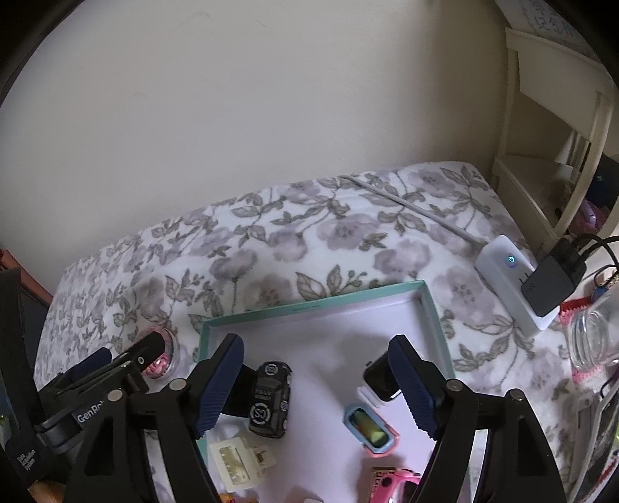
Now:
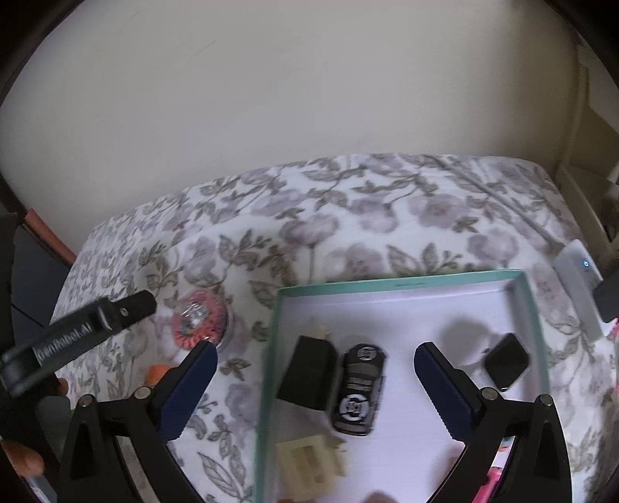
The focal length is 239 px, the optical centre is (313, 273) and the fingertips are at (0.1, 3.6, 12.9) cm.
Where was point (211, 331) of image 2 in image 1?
[162, 359]
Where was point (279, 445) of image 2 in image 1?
[210, 446]
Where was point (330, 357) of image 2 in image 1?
[245, 373]
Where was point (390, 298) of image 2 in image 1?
[295, 320]
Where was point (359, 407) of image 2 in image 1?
[264, 413]
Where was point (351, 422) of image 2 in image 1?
[260, 426]
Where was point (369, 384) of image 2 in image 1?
[269, 394]
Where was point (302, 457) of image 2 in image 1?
[228, 456]
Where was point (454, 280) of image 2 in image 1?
[353, 299]
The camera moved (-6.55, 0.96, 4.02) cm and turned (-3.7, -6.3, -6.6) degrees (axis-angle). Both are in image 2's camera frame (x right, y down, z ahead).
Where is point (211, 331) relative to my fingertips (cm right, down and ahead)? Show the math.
Match in image 1: (162, 359)
Lens distortion: too large to triangulate
Depth ~ 21.5 cm
Right of the camera ~ -10.0 cm
Down from the camera ~ 5.8 cm
From the fingertips = (right, down, depth) - fingertips = (-10.0, 5.8, 21.5) - (0.1, 3.6, 12.9) = (-10.1, 2.2, 8.6) cm
Is that point where the fingertips would close? no
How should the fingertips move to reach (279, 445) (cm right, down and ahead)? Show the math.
Match in image 1: (210, 446)
Lens distortion: too large to triangulate
Depth ~ 13.7 cm
Right of the camera ~ -2.5 cm
Down from the camera ~ 12.3 cm
From the fingertips = (right, down, depth) - fingertips = (-2.5, 12.3, 13.7) - (0.1, 3.6, 12.9) = (-2.6, 8.7, 0.8) cm
Is that point where the fingertips would close? no
